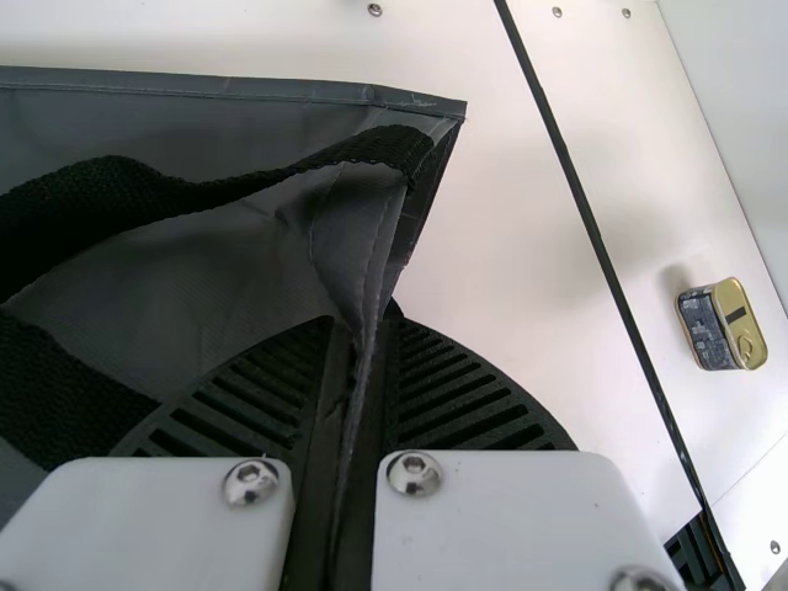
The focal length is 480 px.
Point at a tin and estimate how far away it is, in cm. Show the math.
Location: (715, 313)
Opposite edges: (704, 286), (737, 368)
Size in pixels = √((737 - 704)² + (368 - 286)²) = 88 px
Real size ≈ 9.2 cm
Distance = focal length × real size / size in pixels = 480 × 9.2 / 88 = 50.2 cm
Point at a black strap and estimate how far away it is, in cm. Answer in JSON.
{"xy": [67, 216], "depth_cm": 23.3}
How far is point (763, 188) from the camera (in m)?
0.617
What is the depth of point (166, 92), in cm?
30.9
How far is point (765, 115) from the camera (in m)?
0.589
